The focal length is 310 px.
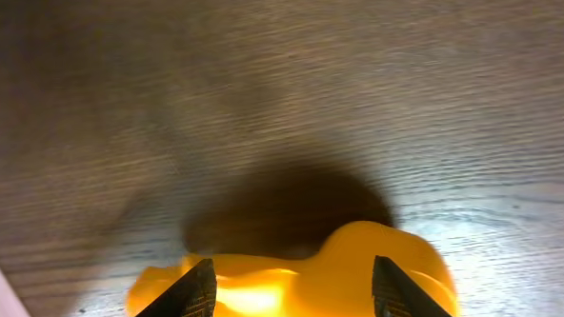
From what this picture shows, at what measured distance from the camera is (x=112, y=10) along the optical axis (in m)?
0.140

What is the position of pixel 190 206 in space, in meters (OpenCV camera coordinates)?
(-0.048, 0.025, 0.163)

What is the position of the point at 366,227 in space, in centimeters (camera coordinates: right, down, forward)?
(3.8, 3.1, 13.8)

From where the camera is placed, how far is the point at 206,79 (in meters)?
0.146

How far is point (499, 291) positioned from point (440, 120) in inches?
4.17

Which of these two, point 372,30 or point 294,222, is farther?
point 294,222

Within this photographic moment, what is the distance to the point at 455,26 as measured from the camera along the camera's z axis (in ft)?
0.442

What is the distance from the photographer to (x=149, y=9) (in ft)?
0.456

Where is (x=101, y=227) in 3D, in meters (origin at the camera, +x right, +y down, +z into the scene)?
(-0.099, 0.038, 0.169)

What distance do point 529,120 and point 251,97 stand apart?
132mm

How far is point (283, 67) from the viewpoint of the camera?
0.469 feet

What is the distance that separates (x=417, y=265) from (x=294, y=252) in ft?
0.220

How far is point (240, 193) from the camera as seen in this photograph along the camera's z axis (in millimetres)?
160

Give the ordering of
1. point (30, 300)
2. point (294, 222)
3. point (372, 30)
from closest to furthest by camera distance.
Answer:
point (372, 30), point (294, 222), point (30, 300)

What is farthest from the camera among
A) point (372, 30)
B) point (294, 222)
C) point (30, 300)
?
point (30, 300)

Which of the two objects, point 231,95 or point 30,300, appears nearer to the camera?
point 231,95

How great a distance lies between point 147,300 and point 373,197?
118 mm

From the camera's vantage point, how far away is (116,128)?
15.4 cm

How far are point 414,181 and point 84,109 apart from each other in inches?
6.60

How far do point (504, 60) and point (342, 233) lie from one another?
0.107 meters

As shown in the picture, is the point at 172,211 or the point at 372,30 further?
the point at 172,211

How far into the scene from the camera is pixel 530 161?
0.148 metres

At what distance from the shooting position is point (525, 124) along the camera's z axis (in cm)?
14.4
